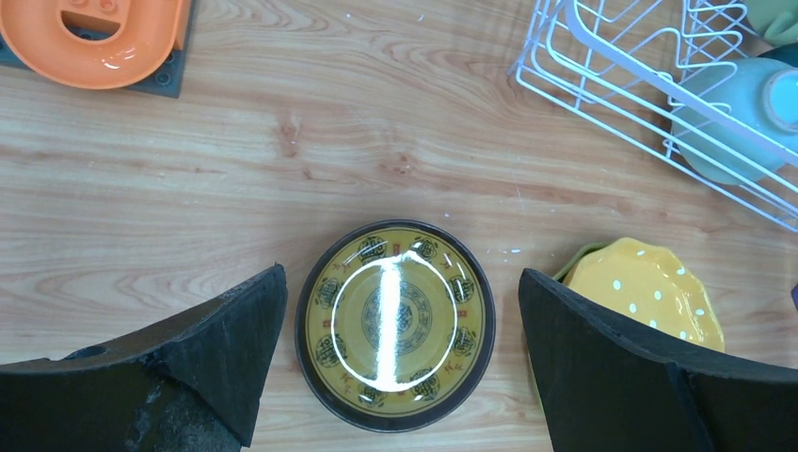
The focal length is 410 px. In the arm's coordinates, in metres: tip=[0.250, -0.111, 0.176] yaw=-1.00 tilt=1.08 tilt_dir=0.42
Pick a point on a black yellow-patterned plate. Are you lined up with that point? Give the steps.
Black yellow-patterned plate: at (397, 298)
Going straight down, the gripper lands at: (343, 287)
Error right in the image ≈ 0.041 m
Error up in the image ≈ -0.008 m
Image right, in the arm's axes = (cos(yaw), sin(yaw)) = (cos(-1.00), sin(-1.00)) = (0.540, -0.841)
Image up, in the arm's axes = (-sin(yaw), cos(yaw)) = (0.841, 0.540)
Move = error right × image right + error up × image up = 0.041 × (0.540, -0.841) + (-0.008) × (0.841, 0.540) = (0.015, -0.039) m
Target = tip + move = (0.250, -0.111) + (0.015, -0.039) = (0.265, -0.150) m
Length of the move = √(0.015² + (-0.039)²) = 0.042 m
Lined up (within 0.02 m)? 0.042 ≥ 0.02, so no
